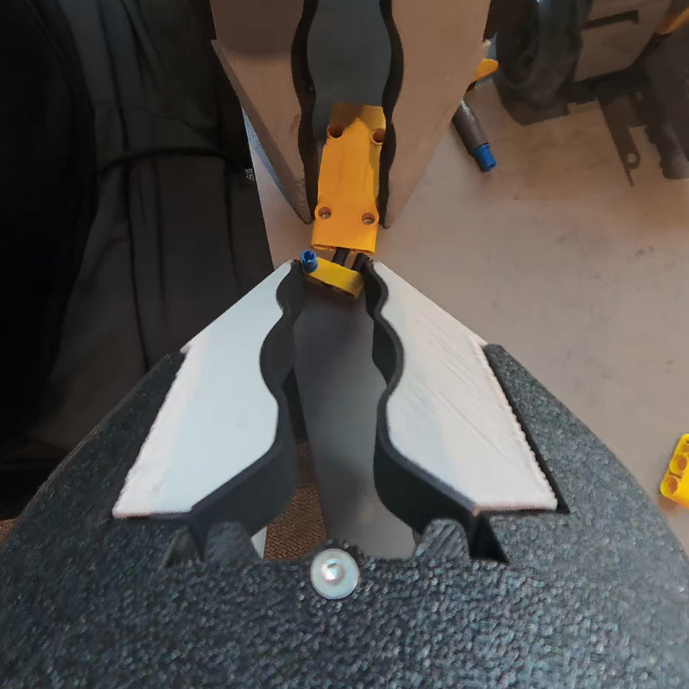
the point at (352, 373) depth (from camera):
5.9 inches
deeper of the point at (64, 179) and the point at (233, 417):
The point at (64, 179)
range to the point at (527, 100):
6.1 inches
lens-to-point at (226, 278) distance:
10.7 inches
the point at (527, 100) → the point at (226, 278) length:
7.7 inches
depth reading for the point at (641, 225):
6.1 inches
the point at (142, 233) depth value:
10.1 inches
